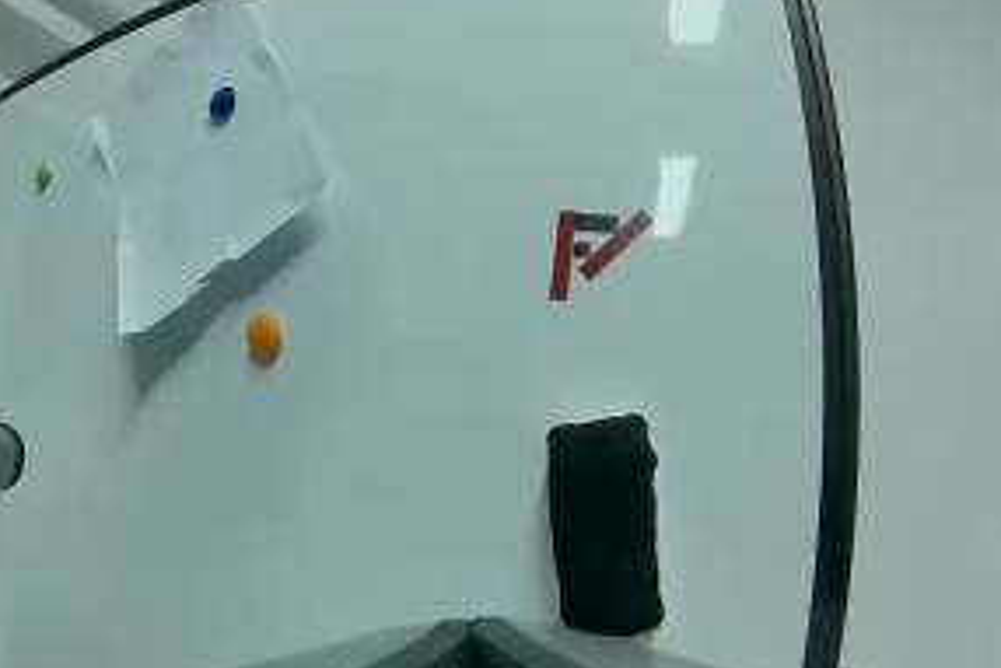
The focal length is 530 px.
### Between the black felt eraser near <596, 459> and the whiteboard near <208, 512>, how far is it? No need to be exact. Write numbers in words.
twenty-nine centimetres

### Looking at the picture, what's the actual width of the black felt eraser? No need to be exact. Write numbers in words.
five centimetres

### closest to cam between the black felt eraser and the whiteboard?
the black felt eraser

